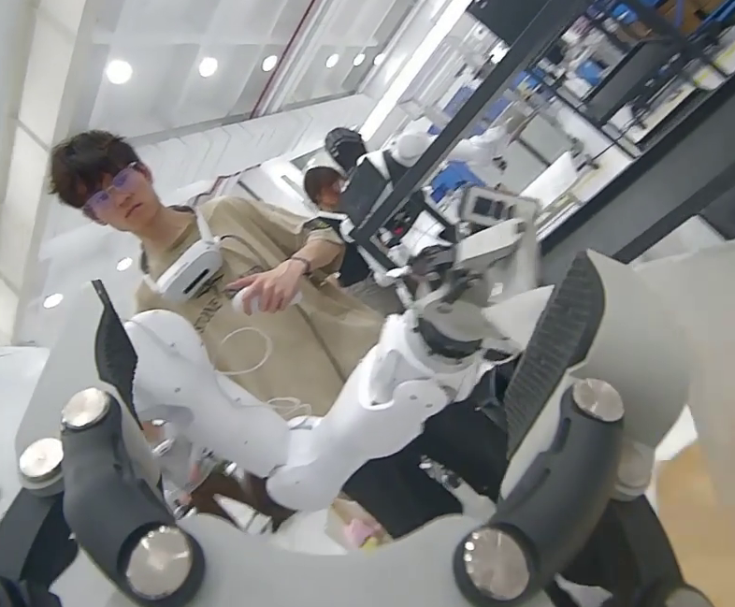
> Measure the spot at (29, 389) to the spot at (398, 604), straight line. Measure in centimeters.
43.6 cm
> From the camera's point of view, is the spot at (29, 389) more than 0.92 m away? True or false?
false
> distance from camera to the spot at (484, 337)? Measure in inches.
14.5 in
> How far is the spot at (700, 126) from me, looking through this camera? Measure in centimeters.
73.6 cm
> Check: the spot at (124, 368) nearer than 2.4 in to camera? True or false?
false
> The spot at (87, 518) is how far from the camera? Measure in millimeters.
67 mm
